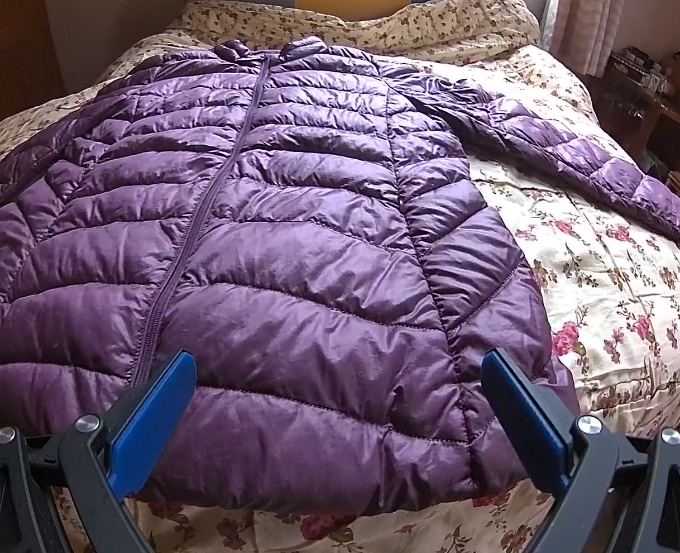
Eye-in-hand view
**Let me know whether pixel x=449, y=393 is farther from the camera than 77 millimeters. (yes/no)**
yes

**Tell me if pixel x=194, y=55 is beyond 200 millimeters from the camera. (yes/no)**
yes

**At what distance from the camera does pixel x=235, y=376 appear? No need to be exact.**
144 millimeters

